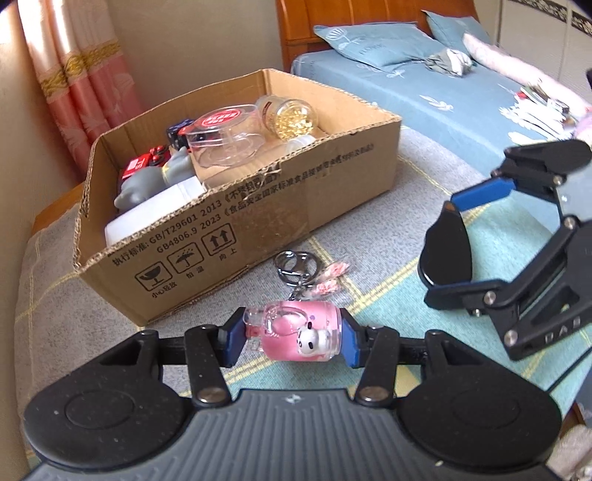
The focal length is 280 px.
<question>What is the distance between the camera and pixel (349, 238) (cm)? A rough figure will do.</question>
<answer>22</answer>
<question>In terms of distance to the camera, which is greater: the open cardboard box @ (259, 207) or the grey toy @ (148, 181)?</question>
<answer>grey toy</answer>
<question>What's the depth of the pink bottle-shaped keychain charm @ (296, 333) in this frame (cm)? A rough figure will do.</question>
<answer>13</answer>
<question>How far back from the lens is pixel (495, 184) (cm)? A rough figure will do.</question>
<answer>16</answer>
